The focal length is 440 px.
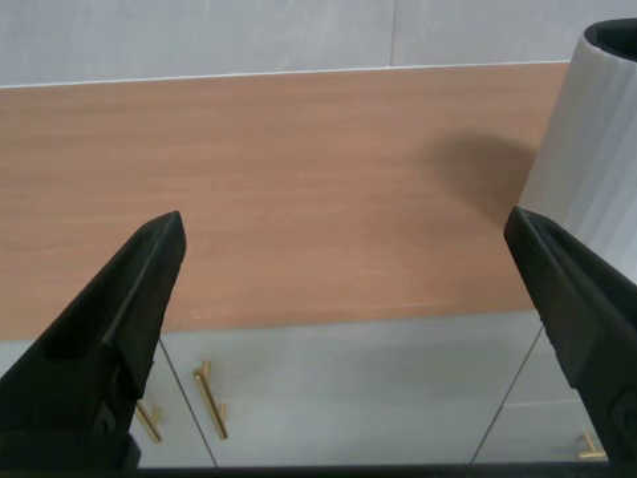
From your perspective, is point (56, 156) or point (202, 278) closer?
point (202, 278)

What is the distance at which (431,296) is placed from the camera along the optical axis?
399 millimetres

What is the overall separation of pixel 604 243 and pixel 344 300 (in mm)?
243

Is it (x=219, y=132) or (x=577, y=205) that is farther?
(x=219, y=132)

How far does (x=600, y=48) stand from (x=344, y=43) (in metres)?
0.552

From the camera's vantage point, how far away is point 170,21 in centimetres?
75.6

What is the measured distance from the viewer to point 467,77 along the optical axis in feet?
2.675

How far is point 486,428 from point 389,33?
2.315 feet

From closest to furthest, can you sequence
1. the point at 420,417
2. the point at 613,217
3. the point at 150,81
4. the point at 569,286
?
the point at 569,286
the point at 613,217
the point at 420,417
the point at 150,81

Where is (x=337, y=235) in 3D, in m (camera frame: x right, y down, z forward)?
(0.021, -0.003, 0.465)

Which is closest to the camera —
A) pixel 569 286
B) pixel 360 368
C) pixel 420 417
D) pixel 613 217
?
pixel 569 286

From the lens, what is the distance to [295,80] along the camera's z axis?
0.805 metres

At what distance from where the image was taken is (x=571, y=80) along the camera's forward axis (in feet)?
1.205

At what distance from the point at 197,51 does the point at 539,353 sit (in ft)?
2.449

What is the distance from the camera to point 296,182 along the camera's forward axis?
1.783 feet

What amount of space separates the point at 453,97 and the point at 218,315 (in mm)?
576

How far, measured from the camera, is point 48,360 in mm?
77

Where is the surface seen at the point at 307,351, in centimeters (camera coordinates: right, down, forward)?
(-1.2, 11.6, 44.0)

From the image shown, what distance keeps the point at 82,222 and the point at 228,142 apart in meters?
0.231

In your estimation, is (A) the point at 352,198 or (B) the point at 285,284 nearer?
(B) the point at 285,284

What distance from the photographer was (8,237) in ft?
1.548

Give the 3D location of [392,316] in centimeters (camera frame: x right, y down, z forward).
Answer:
(6.7, 7.1, 39.1)

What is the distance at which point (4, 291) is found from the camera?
0.410 m
